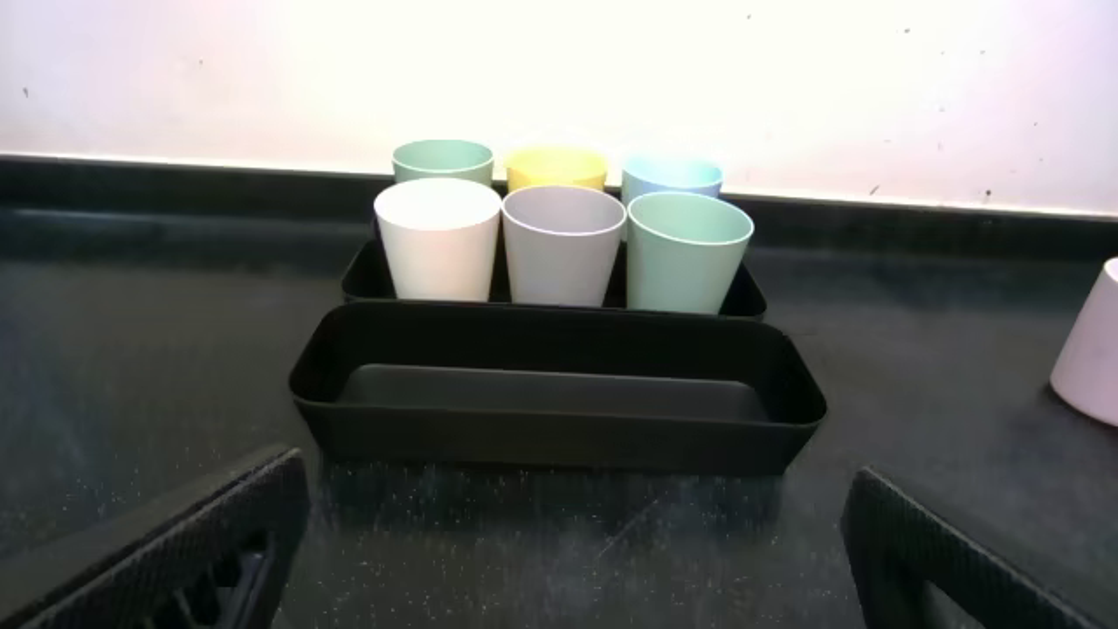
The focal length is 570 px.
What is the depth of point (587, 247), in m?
0.326
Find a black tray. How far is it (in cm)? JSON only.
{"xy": [483, 383], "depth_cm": 33.1}
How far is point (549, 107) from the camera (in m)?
0.451
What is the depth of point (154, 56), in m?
0.429
